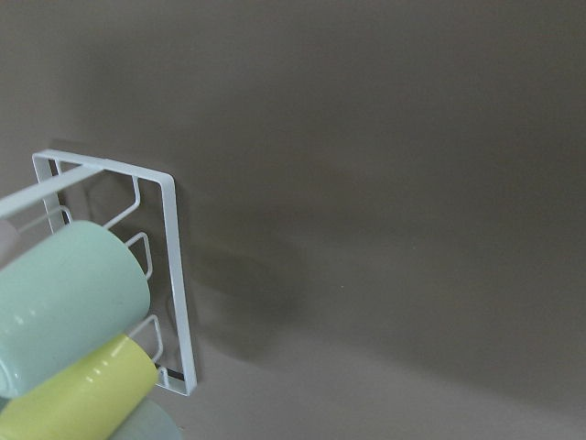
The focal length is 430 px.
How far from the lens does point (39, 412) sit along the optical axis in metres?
0.253

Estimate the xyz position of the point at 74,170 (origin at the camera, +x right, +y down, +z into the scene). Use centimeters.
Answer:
(-16.8, -4.0, 32.8)

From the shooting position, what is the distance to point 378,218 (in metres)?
0.277

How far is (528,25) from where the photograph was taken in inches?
8.04

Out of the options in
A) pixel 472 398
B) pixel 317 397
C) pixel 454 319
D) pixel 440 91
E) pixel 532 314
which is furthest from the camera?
pixel 317 397

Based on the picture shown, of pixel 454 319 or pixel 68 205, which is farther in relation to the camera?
pixel 68 205

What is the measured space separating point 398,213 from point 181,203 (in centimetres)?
16.6

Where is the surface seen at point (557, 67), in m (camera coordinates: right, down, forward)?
(0.129, -0.076, 0.207)

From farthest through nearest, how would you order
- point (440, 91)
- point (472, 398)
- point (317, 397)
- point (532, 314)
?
1. point (317, 397)
2. point (472, 398)
3. point (532, 314)
4. point (440, 91)

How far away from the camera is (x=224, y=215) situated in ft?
1.058

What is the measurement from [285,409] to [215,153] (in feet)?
0.802

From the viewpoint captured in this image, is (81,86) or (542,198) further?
(81,86)

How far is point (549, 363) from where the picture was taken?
0.904ft

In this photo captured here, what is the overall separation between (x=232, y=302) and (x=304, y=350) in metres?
0.072

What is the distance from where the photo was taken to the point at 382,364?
328 mm

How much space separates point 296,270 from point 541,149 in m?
0.177

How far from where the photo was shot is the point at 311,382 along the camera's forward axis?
0.366 meters

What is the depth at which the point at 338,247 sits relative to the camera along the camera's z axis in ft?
0.976

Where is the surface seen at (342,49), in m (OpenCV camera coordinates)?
(0.028, -0.098, 0.240)

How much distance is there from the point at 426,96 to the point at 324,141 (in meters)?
0.066

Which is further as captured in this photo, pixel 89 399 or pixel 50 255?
pixel 89 399

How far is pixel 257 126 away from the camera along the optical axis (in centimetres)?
28.1

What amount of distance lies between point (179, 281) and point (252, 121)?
158 millimetres
